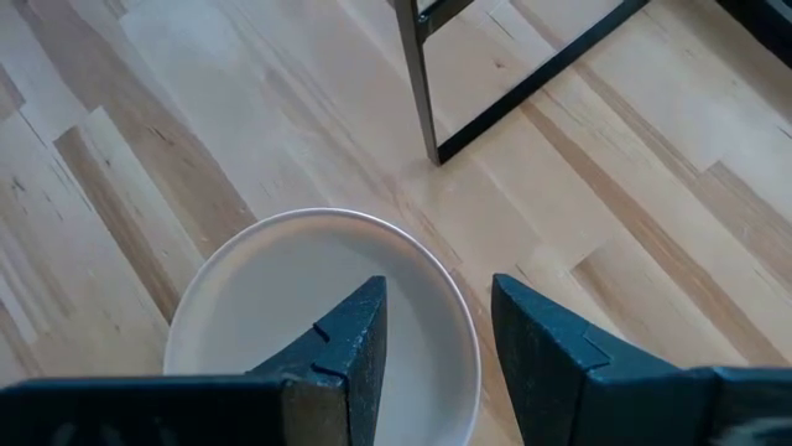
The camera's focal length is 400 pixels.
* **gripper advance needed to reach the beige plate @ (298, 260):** 5.4 inches.
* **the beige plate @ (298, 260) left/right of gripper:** Left.
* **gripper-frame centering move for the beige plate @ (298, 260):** Left by 3.1 inches; down by 2.3 inches.
